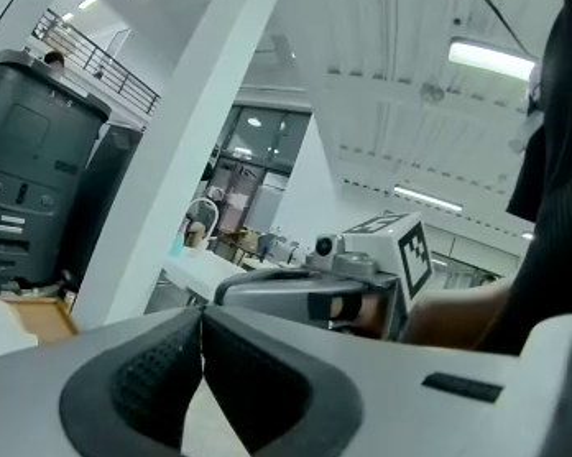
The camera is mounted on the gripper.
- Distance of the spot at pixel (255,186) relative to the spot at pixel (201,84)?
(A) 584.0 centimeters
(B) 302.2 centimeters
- A
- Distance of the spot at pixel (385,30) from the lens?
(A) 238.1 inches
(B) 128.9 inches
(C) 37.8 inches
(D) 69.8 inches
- D
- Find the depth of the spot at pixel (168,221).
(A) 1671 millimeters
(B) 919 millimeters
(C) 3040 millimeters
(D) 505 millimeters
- B
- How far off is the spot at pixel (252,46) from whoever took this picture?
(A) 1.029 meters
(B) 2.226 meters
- A
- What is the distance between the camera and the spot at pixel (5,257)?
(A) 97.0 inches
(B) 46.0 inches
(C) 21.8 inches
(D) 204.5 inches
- C
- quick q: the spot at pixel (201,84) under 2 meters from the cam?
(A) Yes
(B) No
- A
